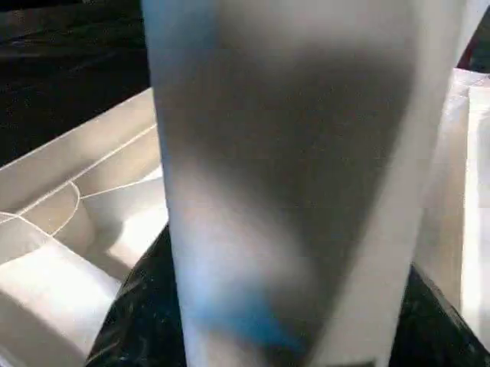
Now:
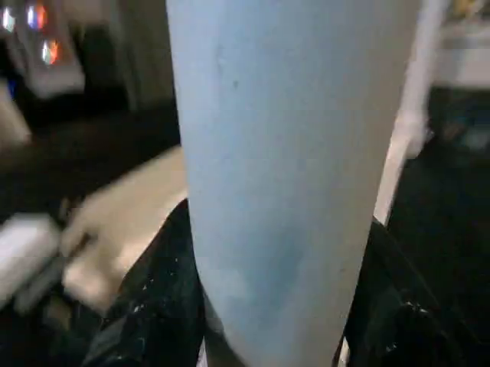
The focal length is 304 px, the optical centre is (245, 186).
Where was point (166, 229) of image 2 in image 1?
on the gripper
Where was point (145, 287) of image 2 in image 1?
on the gripper
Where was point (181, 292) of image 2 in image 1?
on the gripper
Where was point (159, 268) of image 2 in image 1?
on the gripper
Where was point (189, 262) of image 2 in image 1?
on the gripper
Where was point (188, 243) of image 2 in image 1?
on the gripper
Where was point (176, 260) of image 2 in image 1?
on the gripper
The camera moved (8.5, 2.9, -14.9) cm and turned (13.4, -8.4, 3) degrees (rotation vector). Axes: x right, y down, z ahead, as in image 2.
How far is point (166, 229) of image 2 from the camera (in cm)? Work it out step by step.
In image 1: it moves with the camera, so can't triangulate
Depth by eye ~ 7.3 cm
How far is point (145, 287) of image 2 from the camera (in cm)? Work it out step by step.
In image 1: it moves with the camera, so can't triangulate
Depth by eye ~ 5.8 cm
